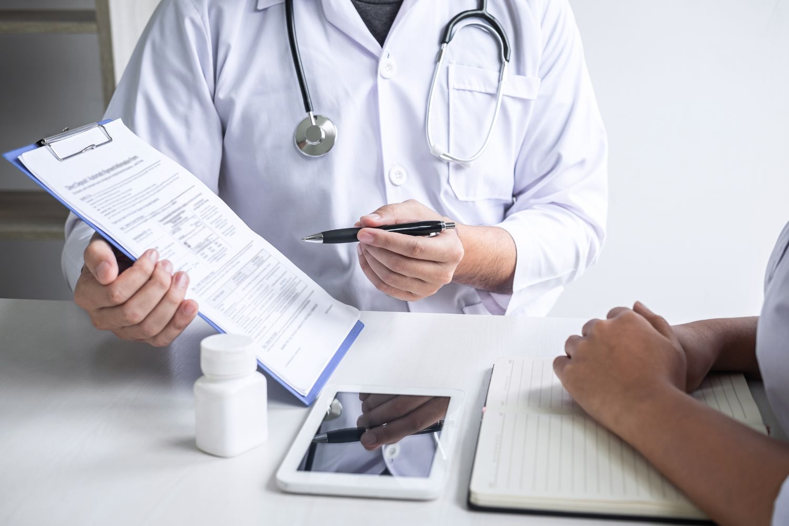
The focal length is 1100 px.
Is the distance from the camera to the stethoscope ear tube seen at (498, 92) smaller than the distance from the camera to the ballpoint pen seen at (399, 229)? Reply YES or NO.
NO

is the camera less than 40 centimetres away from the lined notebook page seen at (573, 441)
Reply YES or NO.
NO

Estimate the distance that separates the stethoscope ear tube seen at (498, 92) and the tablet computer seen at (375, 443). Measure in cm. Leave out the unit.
50

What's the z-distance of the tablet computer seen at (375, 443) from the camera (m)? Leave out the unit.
0.80

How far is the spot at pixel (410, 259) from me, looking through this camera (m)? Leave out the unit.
0.98

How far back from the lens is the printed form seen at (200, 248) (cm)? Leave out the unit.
91

